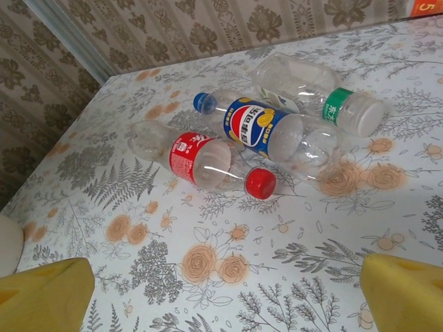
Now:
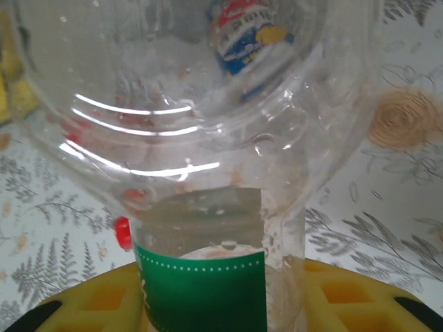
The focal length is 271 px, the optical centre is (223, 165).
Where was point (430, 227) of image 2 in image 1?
[371, 241]
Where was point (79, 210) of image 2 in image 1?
[107, 278]
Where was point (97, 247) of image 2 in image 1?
[123, 306]
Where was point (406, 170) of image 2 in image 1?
[349, 207]
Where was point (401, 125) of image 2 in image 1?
[341, 181]
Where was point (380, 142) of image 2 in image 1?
[330, 193]
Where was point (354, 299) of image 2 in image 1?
on the gripper
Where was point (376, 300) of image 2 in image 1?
on the gripper
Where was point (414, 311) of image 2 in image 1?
on the gripper
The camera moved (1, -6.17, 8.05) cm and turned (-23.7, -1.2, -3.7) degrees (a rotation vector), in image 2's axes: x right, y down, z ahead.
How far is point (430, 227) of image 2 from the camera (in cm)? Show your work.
In image 1: (371, 241)
Lens distortion: small
Without the rotation = (371, 241) rotated by (23.7, 1.2, 3.7) degrees = (372, 136)
Shift in y = 136 − 227 = -91 px
Pixels from centre = 136 − 165 = -29 px
Depth = (focal length × move down − pixels from centre × move ahead) / shift = (271 × (-6.17) − (-29) × 8.05) / (-91) = (-1672.07 − (-233.45)) / (-91) = -1438.62 / (-91) = 15.8 cm
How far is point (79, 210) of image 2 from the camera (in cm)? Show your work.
In image 1: (107, 278)
Lens distortion: small
Without the rotation = (107, 278) rotated by (23.7, 1.2, 3.7) degrees = (119, 153)
Shift in y = 153 − 210 = -57 px
Pixels from centre = 153 − 165 = -12 px
Depth = (focal length × move down − pixels from centre × move ahead) / shift = (271 × (-6.17) − (-12) × 8.05) / (-57) = (-1672.07 − (-96.6)) / (-57) = -1575.47 / (-57) = 27.6 cm
